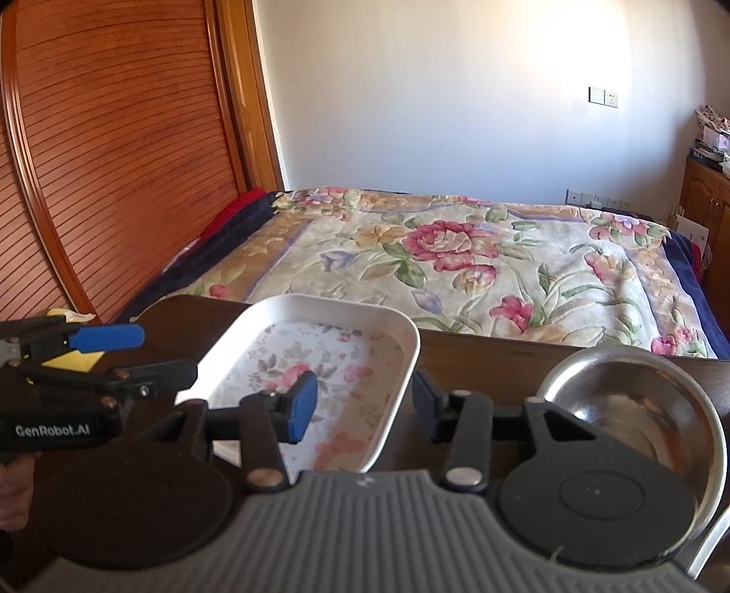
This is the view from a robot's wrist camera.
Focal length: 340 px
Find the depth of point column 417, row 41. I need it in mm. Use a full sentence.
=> Seen from the camera, point column 417, row 41 lies at a depth of 1364 millimeters.
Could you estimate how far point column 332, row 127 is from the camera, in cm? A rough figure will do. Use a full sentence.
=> From the lens, point column 332, row 127 is about 182 centimeters away.
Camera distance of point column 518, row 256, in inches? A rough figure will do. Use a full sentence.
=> Measured from the camera, point column 518, row 256 is 33 inches away.
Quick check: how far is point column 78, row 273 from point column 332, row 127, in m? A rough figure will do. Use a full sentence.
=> Point column 332, row 127 lies at a distance from point column 78, row 273 of about 1.64 meters.
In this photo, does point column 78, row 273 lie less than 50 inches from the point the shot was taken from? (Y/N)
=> Y
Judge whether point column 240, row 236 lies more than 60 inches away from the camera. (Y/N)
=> N
